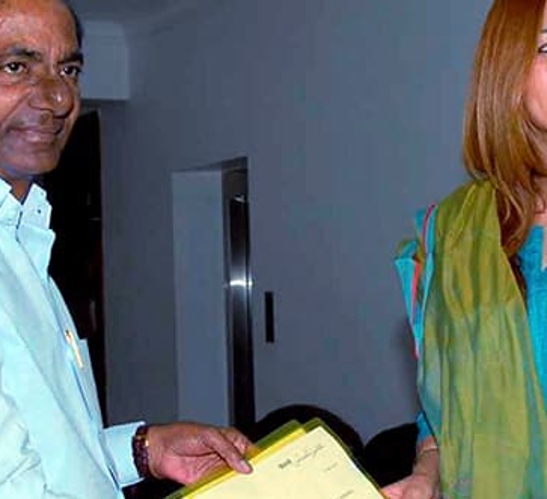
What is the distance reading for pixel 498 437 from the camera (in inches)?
77.4

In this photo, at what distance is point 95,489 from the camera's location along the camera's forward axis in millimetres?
1705

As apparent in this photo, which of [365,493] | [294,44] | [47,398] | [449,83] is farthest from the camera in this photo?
[294,44]

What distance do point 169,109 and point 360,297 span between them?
2.46 metres

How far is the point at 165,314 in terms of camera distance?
8.44 m

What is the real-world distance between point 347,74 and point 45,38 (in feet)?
15.4

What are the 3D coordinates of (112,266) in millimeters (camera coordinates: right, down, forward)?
(-1035, 107, 9206)

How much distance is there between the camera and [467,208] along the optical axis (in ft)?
7.11

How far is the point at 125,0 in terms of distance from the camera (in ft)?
27.0

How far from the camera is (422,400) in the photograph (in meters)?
2.14

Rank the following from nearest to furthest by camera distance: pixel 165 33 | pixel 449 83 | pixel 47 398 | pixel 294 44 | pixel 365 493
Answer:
pixel 47 398 → pixel 365 493 → pixel 449 83 → pixel 294 44 → pixel 165 33

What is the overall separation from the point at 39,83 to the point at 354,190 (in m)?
4.62

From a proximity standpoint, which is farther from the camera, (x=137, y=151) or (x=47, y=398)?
(x=137, y=151)

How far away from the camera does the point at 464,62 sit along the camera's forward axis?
5.64m

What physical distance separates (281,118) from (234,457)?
5.22 m

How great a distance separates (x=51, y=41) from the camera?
188cm

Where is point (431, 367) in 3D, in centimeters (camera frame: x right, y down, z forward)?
(23, 17, 209)

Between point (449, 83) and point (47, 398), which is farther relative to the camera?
point (449, 83)

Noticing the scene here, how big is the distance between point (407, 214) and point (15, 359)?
174 inches

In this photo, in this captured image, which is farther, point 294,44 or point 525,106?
point 294,44

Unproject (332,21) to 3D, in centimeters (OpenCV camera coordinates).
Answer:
(27, -104, 663)

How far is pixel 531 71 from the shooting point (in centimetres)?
206

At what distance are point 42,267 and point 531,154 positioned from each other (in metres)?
0.74
